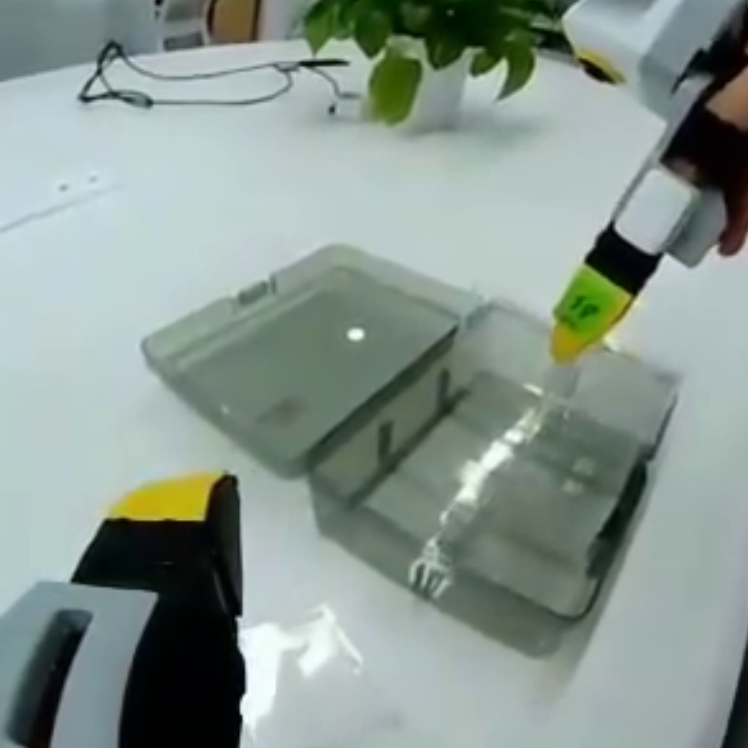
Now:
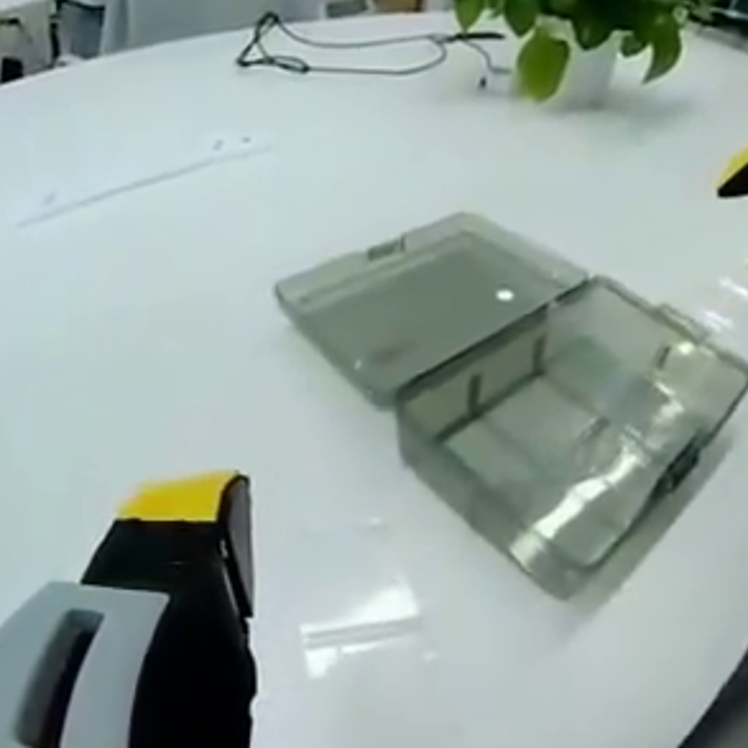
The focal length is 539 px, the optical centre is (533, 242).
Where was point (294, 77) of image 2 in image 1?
[139, 112]
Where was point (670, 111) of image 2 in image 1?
[523, 128]
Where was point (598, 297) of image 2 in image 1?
[495, 323]
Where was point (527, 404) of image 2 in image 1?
[441, 448]
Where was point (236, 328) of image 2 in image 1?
[103, 396]
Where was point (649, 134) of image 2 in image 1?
[503, 152]
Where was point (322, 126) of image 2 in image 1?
[171, 162]
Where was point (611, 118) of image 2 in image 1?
[465, 139]
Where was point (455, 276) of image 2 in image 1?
[337, 316]
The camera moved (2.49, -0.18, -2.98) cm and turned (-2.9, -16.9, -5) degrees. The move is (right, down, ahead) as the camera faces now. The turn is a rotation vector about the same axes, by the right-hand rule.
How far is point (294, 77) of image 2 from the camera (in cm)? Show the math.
Same point in image 1: (139, 112)
Lens distortion: too large to triangulate
Depth ~ 69.3 cm
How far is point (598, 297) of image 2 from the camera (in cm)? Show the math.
Same point in image 1: (495, 323)
Lens distortion: small
Without the rotation = (495, 323) rotated by (2.9, 16.9, 5) degrees = (650, 300)
Shift in x = 650 - 598 = 52 px
Pixels from centre = 650 - 533 = 117 px
Depth = (focal length * move right - pixels from centre * move ahead) / shift = (539 * 2.49 - 117 * (-2.98)) / 52 = (1342.11 - (-348.66)) / 52 = 1690.77 / 52 = 32.5 cm
